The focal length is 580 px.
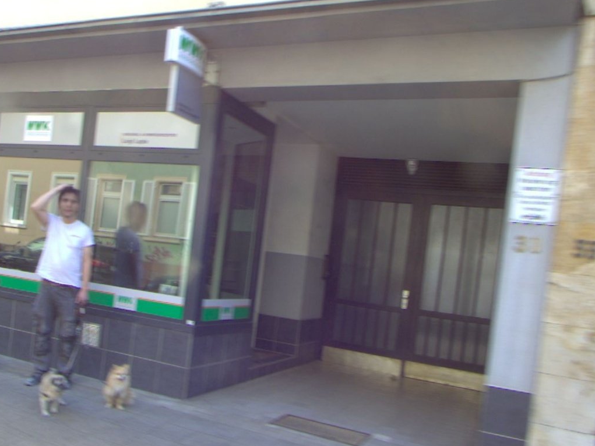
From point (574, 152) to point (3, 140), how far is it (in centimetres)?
566

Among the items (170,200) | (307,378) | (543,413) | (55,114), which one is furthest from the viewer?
(170,200)

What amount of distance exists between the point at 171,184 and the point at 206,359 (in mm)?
6863

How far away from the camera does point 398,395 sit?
686 cm

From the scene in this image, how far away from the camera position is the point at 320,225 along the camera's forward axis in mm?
8172

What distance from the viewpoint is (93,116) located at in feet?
19.2

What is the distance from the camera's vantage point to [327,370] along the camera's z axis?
802 centimetres

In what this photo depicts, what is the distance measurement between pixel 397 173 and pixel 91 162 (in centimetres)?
439

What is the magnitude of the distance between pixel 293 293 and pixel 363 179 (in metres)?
1.93

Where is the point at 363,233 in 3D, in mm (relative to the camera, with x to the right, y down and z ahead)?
(960, 152, 8577)

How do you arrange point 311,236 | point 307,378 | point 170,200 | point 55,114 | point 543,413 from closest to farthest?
point 543,413 < point 55,114 < point 307,378 < point 311,236 < point 170,200

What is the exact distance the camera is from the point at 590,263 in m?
4.10

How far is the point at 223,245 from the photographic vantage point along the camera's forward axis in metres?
6.99

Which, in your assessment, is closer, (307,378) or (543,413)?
(543,413)

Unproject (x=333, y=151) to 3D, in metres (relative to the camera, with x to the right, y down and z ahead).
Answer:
(0.49, -0.96, 8.37)

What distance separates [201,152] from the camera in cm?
538

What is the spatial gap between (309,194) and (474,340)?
115 inches

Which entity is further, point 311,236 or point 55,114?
point 311,236

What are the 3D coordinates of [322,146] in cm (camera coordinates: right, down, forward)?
(33, -100, 806)

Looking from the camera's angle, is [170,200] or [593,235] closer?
[593,235]

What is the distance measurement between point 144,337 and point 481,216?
16.0 feet

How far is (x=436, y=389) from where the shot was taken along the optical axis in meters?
7.78

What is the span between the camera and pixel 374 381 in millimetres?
7819
